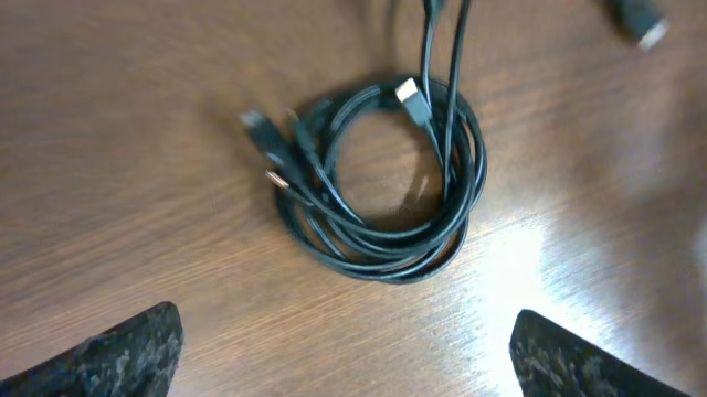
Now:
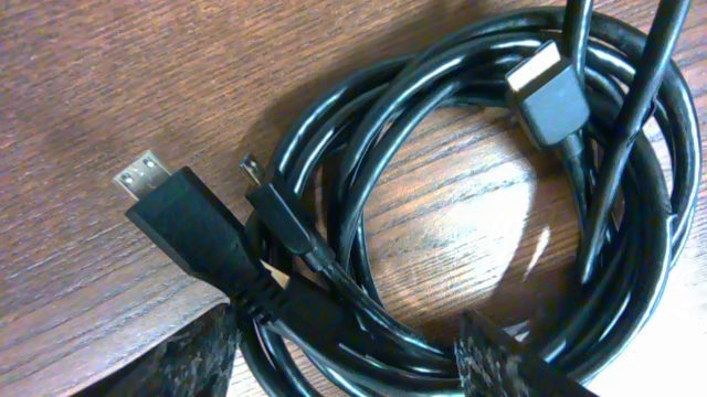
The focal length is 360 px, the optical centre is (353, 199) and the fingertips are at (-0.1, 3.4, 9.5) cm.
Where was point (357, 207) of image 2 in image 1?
[335, 145]
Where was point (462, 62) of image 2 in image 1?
[380, 90]
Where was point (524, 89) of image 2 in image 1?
[404, 101]
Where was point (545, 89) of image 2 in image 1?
[412, 101]
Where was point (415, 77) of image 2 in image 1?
[361, 94]
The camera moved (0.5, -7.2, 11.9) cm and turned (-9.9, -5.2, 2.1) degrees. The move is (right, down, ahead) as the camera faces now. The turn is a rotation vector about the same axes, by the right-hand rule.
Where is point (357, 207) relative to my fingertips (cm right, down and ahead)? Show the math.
In image 1: (335, 145)
Lens distortion: small
With the camera's turn undone = (335, 145) rotated by (9.9, 5.2, -2.1) degrees = (364, 79)
Shift in y = 79 - 207 = -128 px
Pixels from centre = 79 - 199 = -120 px
Depth = (focal length * move down - pixels from centre * move ahead) / shift = (360 * (-7.2) - (-120) * 11.9) / (-128) = (-2592 - (-1428)) / (-128) = -1164 / (-128) = 9.1 cm
Right of the camera = (x - centre x) * depth / focal length = (357 - 353) * 9.1 / 360 = 0.1 cm
Down from the camera = (y - centre y) * depth / focal length = (207 - 199) * 9.1 / 360 = 0.2 cm
From the fingertips = (right, down, depth) - fingertips = (0.1, 0.2, 9.1) - (-0.1, 3.4, 9.5) = (0.2, -3.2, -0.4) cm
If I closed now, would that point be between the fingertips? no
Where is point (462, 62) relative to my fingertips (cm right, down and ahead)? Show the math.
In image 1: (380, 90)
Lens distortion: small
With the camera's turn undone = (380, 90) rotated by (9.9, 5.2, -2.1) degrees = (411, 14)
Shift in x = 411 - 462 = -51 px
Pixels from centre = 411 - 353 = 58 px
Depth = (focal length * move right - pixels from centre * move ahead) / shift = (360 * 0.5 - 58 * 11.9) / (-51) = (180 - 690.2) / (-51) = -510.2 / (-51) = 10.0 cm
Right of the camera = (x - centre x) * depth / focal length = (462 - 353) * 10.0 / 360 = 3.0 cm
Down from the camera = (y - centre y) * depth / focal length = (62 - 199) * 10.0 / 360 = -3.8 cm
From the fingertips = (right, down, depth) - fingertips = (3.0, -3.8, 10.0) - (-0.1, 3.4, 9.5) = (3.1, -7.2, 0.5) cm
If I closed now, would that point be between the fingertips? no
